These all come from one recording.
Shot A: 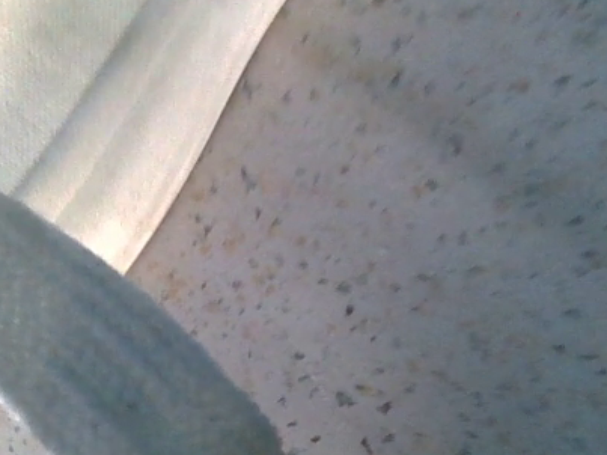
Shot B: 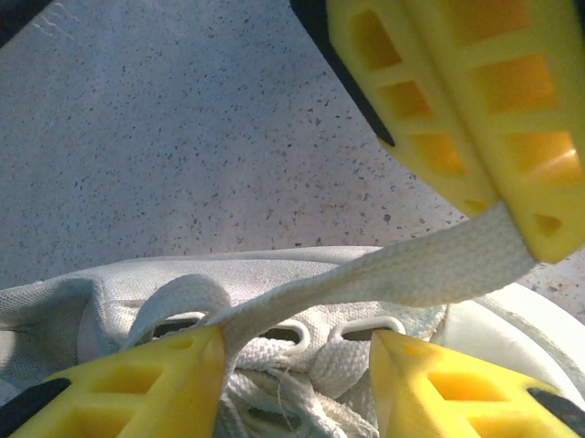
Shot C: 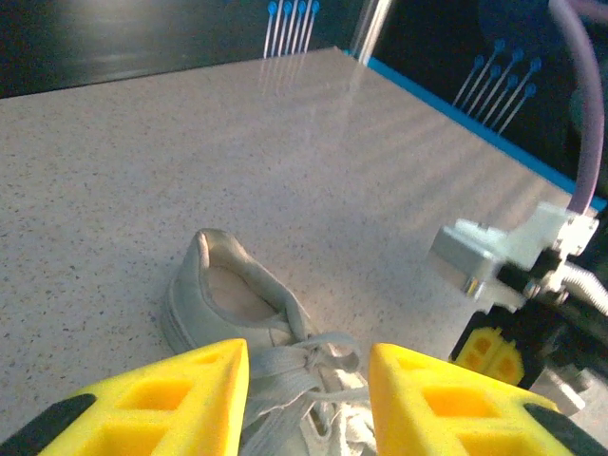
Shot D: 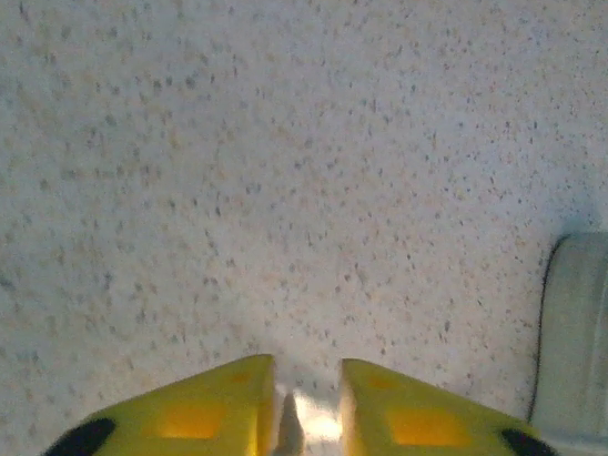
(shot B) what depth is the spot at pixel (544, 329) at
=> 9.9 centimeters
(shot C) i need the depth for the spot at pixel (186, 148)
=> 45.1 centimeters
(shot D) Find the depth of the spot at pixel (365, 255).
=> 19.4 centimeters
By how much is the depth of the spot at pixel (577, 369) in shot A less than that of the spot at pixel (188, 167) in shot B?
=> 11.3 centimeters
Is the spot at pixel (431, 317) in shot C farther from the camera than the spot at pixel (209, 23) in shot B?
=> Yes
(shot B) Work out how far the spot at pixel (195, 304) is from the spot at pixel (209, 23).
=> 25.2 centimeters
